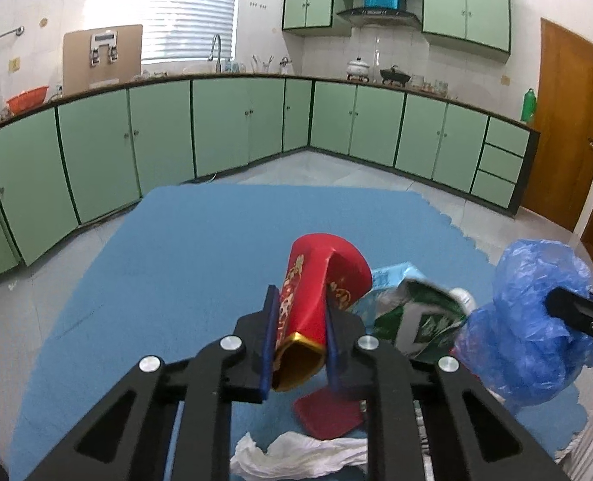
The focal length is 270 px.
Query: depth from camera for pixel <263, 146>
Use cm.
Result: It's roughly 211.4 cm from the lens.
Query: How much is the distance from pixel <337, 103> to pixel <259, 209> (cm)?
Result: Roughly 224.5 cm in a straight line.
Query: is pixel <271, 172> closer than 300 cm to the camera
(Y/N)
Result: Y
